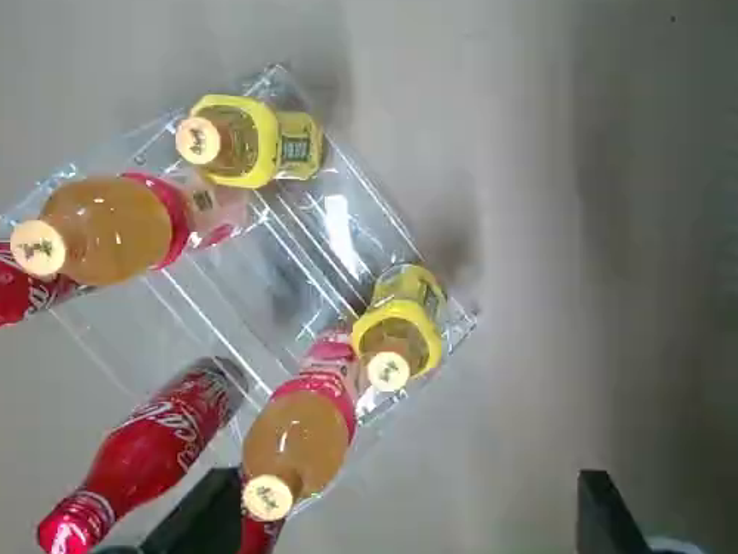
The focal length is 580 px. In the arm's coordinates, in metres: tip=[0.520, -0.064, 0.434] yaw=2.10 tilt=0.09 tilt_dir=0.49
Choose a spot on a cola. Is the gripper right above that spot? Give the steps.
Cola: pixel (146, 451)
Where the gripper would land: (444, 250)
Gap right in the image ≈ -0.170 m
Gap up in the image ≈ -0.079 m
Image right, in the arm's axes = (cos(yaw), sin(yaw)) = (cos(2.10), sin(2.10)) = (-0.505, 0.863)
Image up, in the arm's axes = (-sin(yaw), cos(yaw)) = (-0.863, -0.505)
Move = gap right * image right + gap up * image up = -0.170 * (-0.505, 0.863) + (-0.079) * (-0.863, -0.505) = (0.154, -0.107) m
Goal = tip + move = (0.520, -0.064) + (0.154, -0.107) = (0.674, -0.171) m
Length of the move = sqrt(0.154^2 + (-0.107)^2) = 0.188 m
Lined up (within 0.02 m)? 0.188 >= 0.02, so no
